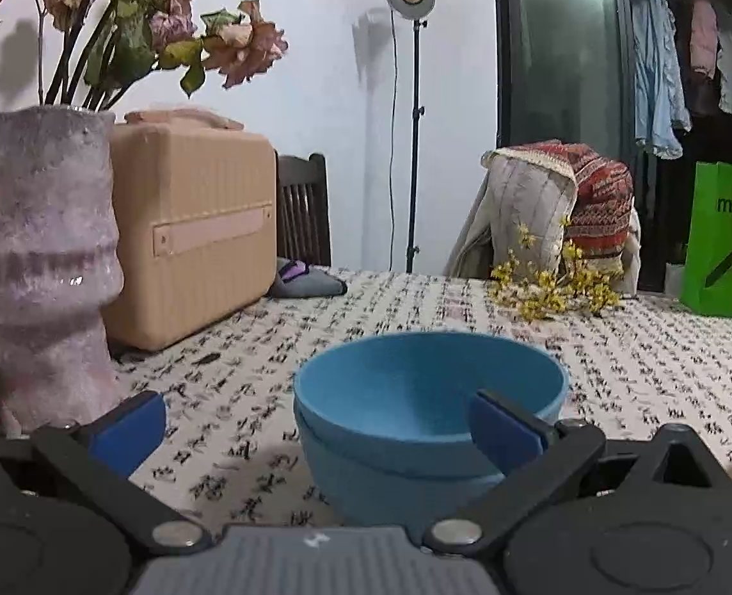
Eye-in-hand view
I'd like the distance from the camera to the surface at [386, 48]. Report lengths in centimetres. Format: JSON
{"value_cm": 195.3}
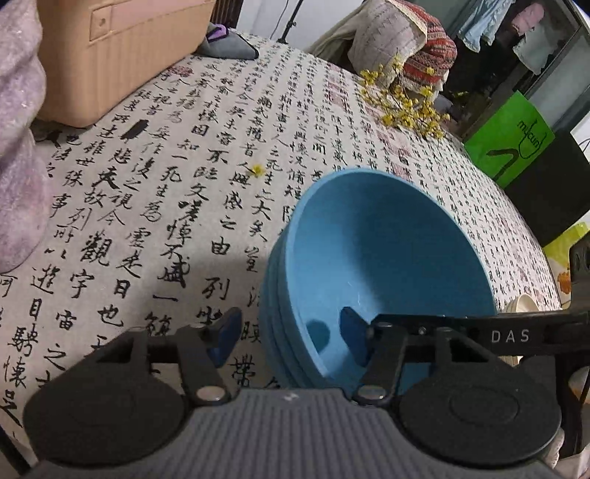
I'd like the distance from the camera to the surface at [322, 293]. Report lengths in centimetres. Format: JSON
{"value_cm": 17.4}
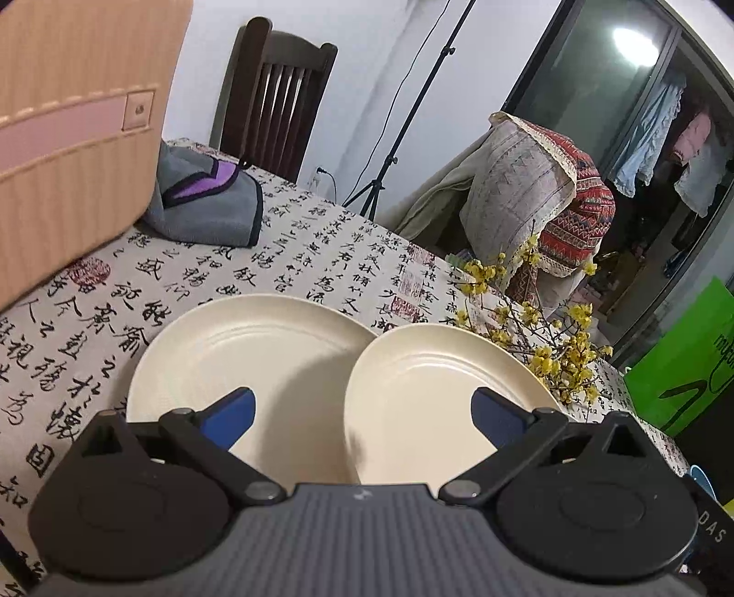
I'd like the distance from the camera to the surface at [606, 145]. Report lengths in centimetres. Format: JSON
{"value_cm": 144.6}
